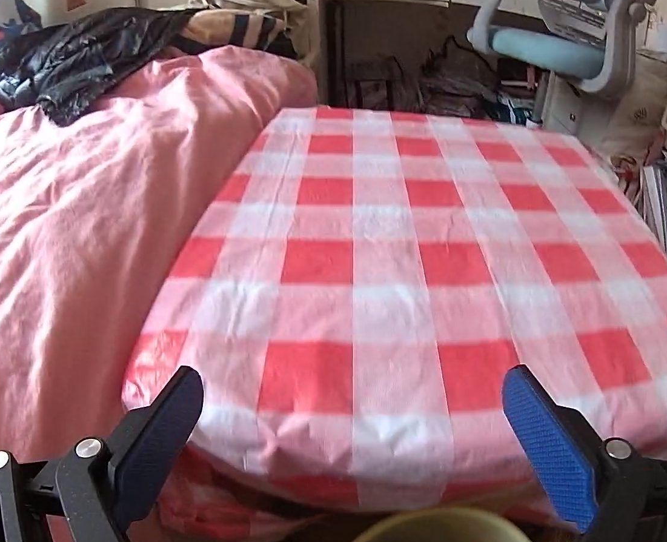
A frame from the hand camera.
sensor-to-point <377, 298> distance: 27.1 cm
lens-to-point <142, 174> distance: 33.4 cm
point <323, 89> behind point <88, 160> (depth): 89.0 cm
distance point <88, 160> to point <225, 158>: 16.7 cm
